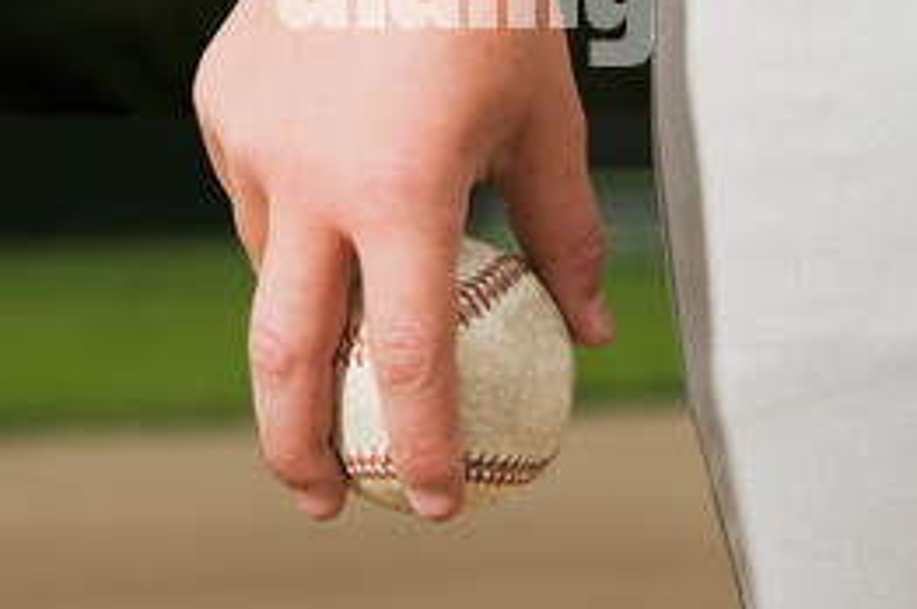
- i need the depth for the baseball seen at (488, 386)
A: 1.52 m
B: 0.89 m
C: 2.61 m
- B
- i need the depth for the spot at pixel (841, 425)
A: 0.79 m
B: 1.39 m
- A
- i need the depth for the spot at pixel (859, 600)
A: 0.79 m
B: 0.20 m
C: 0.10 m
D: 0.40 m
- A
